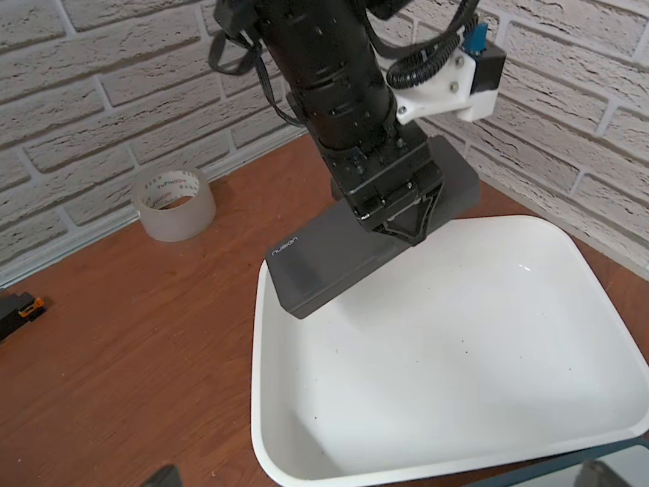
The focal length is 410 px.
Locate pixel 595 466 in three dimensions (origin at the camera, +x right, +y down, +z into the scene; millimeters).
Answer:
(62, 48, 85)

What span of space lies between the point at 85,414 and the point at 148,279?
15.9 centimetres

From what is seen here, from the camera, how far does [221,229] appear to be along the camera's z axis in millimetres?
591

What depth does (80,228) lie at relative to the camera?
665 millimetres

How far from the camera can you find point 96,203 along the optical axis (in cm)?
66.3

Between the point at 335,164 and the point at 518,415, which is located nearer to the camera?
the point at 335,164

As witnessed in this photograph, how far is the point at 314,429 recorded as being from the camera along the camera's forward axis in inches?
15.32

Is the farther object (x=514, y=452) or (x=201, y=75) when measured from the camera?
(x=201, y=75)

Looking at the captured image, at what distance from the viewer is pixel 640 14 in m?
0.389

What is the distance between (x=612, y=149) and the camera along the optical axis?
0.468m

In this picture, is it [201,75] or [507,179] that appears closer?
[507,179]

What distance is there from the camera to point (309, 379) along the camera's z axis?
0.422m

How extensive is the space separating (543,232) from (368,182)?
29.2 cm

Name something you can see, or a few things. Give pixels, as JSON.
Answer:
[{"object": "tape roll", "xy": [174, 201]}, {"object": "lifted black pencil case", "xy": [326, 268]}]

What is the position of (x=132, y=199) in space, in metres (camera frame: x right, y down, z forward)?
(-0.242, -0.052, 0.575)

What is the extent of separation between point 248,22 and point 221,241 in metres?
0.389

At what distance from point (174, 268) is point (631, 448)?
0.511 m

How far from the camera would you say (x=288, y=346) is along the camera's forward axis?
0.429 meters
